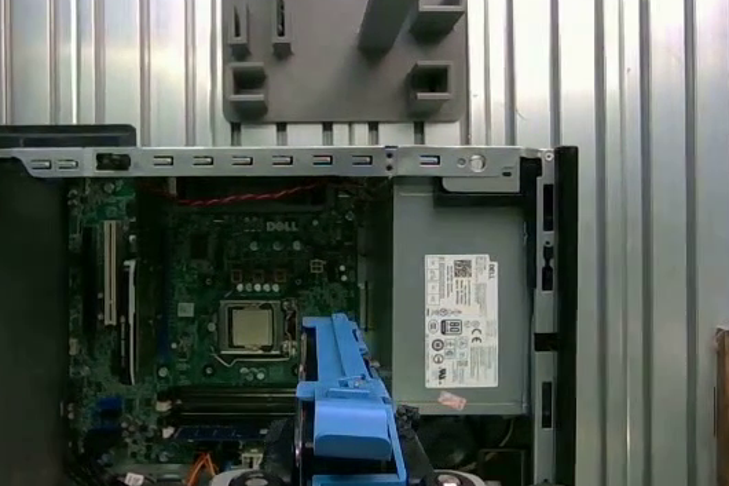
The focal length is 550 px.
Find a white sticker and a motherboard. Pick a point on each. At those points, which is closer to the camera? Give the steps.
White sticker: at (460, 280), depth ≈ 31.5 cm
Motherboard: at (196, 280), depth ≈ 45.5 cm
Comparison: 31.5 < 45.5
Closer: white sticker
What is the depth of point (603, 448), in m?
0.473
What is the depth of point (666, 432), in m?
0.473
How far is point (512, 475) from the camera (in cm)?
31.6
